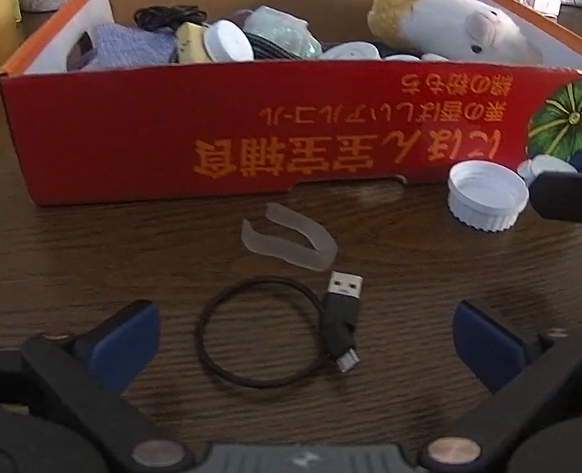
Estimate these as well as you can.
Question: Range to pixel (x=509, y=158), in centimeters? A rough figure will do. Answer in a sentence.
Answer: From the lens, pixel (x=509, y=158) is about 25 cm away.

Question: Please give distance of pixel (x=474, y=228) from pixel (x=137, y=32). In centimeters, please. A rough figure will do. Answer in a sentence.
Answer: The estimated distance from pixel (x=137, y=32) to pixel (x=474, y=228) is 23 cm.

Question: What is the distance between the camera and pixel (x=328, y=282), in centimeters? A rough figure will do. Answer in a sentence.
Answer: From where the picture was taken, pixel (x=328, y=282) is about 20 cm away.

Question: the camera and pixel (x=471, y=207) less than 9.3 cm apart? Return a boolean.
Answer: False

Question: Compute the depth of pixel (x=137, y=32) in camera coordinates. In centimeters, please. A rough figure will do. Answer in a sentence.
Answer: In this image, the depth of pixel (x=137, y=32) is roughly 29 cm.

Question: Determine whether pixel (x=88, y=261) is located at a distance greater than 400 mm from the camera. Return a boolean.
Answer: False

